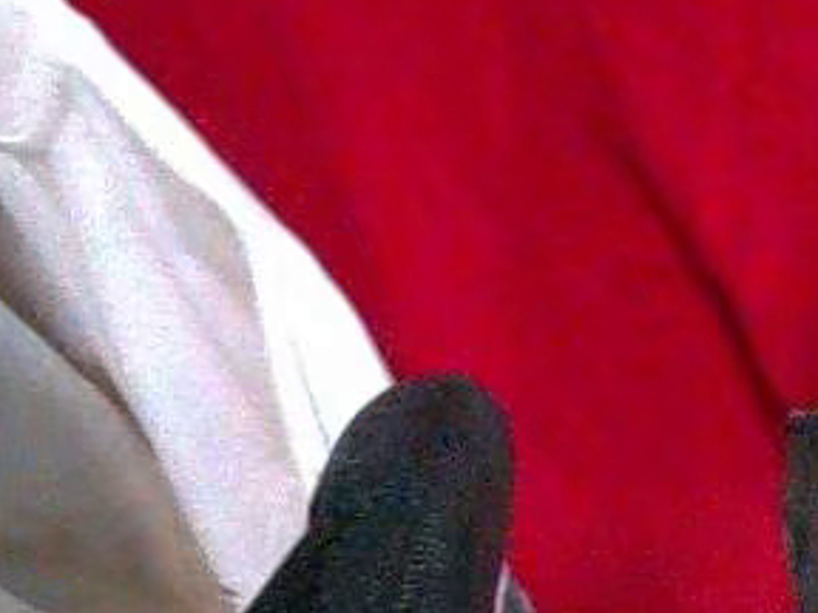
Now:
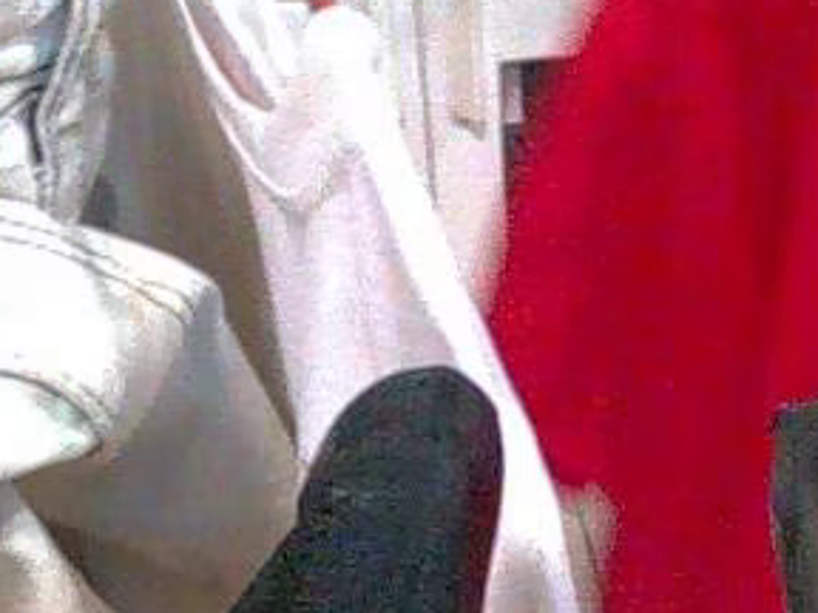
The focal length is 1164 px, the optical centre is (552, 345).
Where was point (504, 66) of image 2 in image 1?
out of view
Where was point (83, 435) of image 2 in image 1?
out of view
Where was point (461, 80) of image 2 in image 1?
out of view
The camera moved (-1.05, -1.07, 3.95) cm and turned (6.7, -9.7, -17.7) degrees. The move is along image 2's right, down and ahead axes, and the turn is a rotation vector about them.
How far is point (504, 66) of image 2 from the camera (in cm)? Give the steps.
Same point in image 1: out of view, so can't triangulate
Depth ≈ 89.8 cm
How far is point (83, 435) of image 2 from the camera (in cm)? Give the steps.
Same point in image 1: out of view, so can't triangulate
Depth ≈ 20.5 cm
